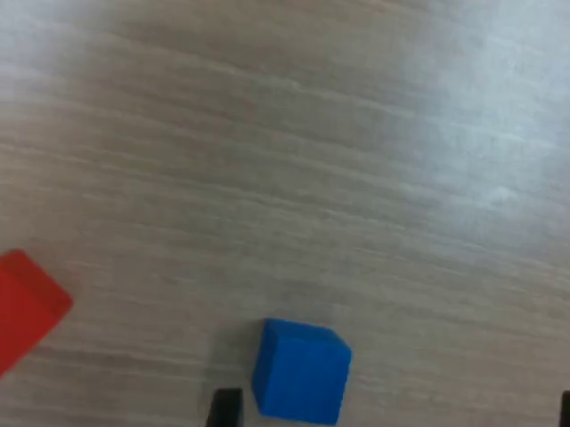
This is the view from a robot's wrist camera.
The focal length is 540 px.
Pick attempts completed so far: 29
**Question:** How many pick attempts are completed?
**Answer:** 29 pick attempts

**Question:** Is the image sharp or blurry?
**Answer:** Somewhat blurry

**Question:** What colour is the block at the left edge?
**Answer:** Red

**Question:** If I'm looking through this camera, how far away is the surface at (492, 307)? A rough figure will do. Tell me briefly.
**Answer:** The camera is 0.21 m from the surface at (492, 307).

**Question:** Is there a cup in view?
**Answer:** No, there is no cup in view.

